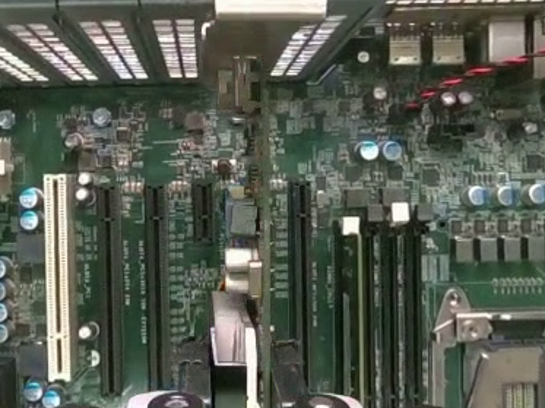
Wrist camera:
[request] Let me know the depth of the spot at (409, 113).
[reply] ~10.1 inches.
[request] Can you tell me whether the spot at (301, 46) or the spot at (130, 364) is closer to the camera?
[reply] The spot at (301, 46).
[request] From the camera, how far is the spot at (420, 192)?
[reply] ~10.2 inches.
